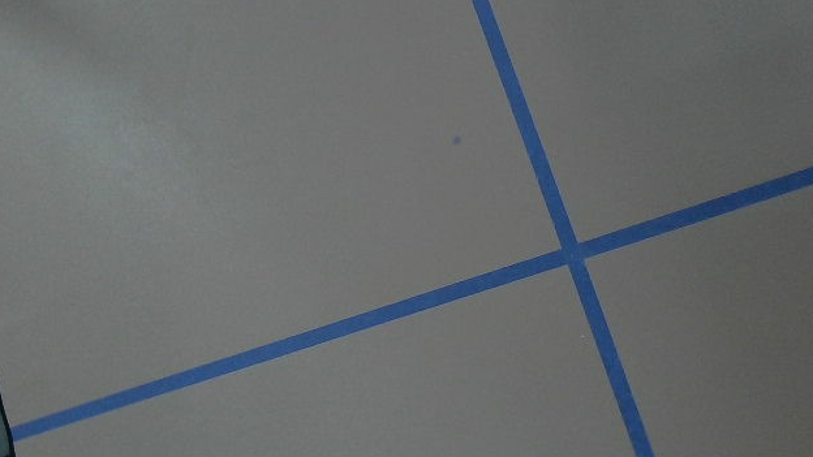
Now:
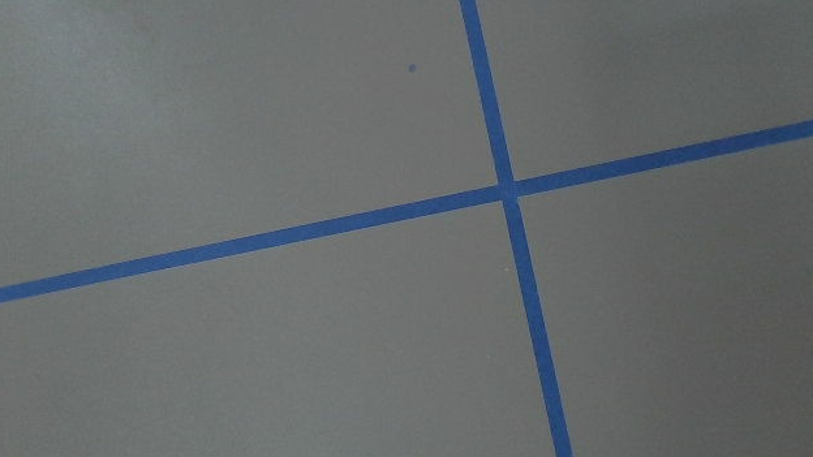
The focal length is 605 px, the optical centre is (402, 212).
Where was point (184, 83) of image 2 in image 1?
[231, 184]
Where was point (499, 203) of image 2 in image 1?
[565, 268]
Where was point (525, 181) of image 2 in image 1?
[589, 242]
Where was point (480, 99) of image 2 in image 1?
[530, 163]
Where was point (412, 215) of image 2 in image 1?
[476, 290]
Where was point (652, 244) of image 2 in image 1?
[733, 293]
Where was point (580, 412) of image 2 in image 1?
out of view
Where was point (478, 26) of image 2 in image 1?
[519, 90]
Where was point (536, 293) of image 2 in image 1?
[617, 358]
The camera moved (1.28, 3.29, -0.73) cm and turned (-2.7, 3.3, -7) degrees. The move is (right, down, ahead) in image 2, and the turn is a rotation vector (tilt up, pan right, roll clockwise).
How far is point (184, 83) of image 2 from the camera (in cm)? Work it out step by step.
Same point in image 1: (231, 184)
Lens distortion: small
Without the rotation = (231, 184) rotated by (2.7, -3.3, 7) degrees = (199, 131)
Disparity in y = 131 − 83 = 48 px
Pixels from centre = 131 − 212 = -81 px
Depth = (focal length × move down − pixels from centre × move ahead) / disparity = (605 × 3.29 − (-81) × (-0.73)) / 48 = (1990.45 − 59.13) / 48 = 1931.32 / 48 = 40.2 cm
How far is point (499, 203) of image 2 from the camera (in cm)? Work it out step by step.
Same point in image 1: (565, 268)
Lens distortion: small
Without the rotation = (565, 268) rotated by (2.7, -3.3, 7) degrees = (522, 256)
Disparity in y = 256 − 203 = 53 px
Pixels from centre = 256 − 212 = 44 px
Depth = (focal length × move down − pixels from centre × move ahead) / disparity = (605 × 3.29 − 44 × (-0.73)) / 53 = (1990.45 − (-32.12)) / 53 = 2022.57 / 53 = 38.2 cm
